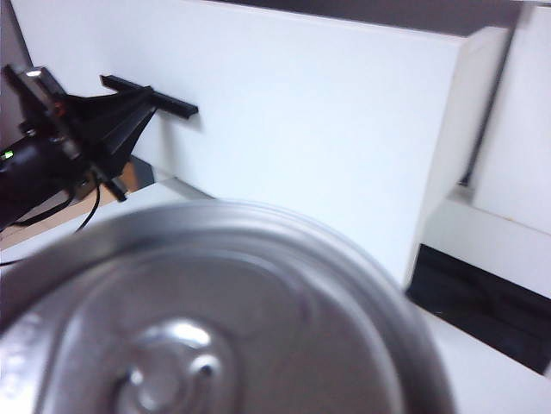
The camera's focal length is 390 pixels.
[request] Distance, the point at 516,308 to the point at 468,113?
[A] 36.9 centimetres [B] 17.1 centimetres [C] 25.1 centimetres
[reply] C
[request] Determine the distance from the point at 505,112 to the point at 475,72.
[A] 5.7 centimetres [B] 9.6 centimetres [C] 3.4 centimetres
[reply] B
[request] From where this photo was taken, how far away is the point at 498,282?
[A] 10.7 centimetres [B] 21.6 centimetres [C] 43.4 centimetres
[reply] C
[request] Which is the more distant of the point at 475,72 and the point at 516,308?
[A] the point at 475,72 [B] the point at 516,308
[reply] B
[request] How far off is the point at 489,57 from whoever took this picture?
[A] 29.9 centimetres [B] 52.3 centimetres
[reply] A
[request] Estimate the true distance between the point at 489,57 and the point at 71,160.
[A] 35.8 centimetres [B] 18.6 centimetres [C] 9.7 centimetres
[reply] A
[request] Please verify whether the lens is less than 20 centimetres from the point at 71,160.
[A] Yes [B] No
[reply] B
